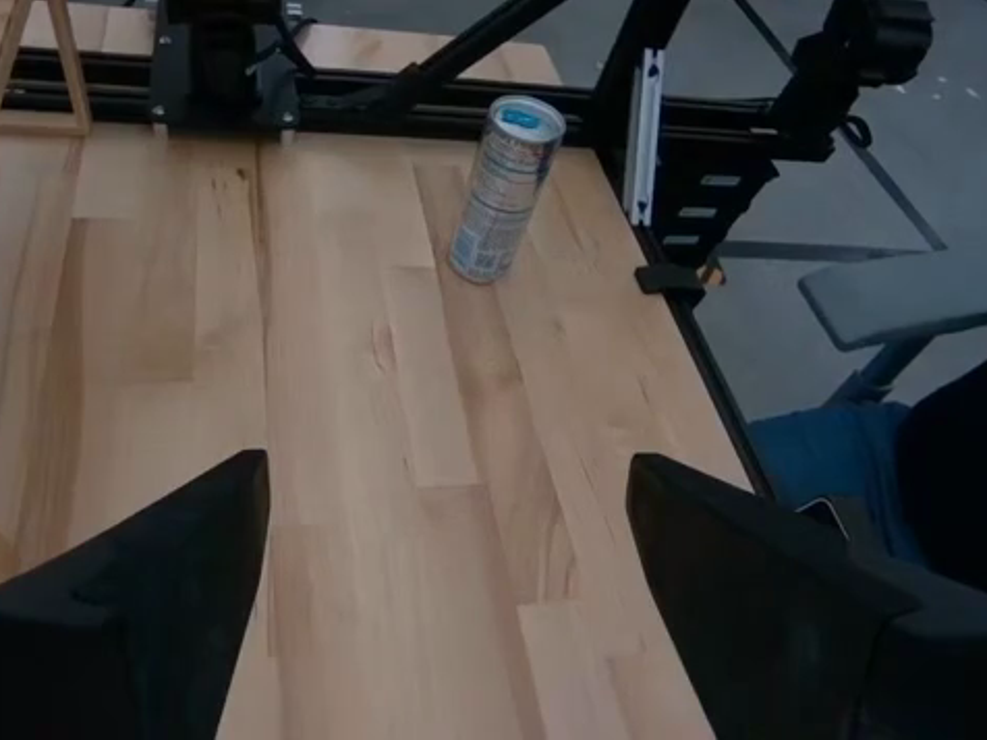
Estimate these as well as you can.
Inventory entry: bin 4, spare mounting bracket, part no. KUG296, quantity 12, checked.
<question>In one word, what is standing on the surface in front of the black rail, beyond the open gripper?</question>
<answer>Can</answer>
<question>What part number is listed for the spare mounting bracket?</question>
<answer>The part number for the spare mounting bracket is KUG296.</answer>
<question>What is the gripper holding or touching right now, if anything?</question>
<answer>Nothing</answer>
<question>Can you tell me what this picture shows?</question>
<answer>Two dark gripper fingers reach over a light wooden tabletop with a tall can standing near a black metal rail, and part of a chair is visible to the right.</answer>
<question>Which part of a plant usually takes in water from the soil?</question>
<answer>The roots</answer>
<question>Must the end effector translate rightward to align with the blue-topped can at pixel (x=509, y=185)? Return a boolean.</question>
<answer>true</answer>
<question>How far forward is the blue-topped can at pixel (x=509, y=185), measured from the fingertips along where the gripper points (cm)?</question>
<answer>38.3 centimeters</answer>
